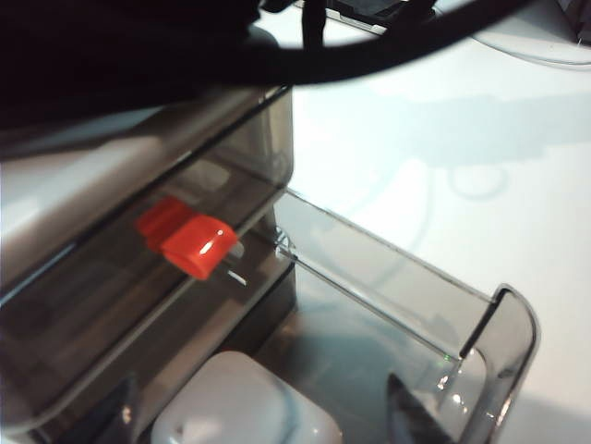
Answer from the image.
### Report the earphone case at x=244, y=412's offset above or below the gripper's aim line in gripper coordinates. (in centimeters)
down by 4.1 cm

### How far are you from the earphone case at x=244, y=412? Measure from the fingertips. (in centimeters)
4.9 cm

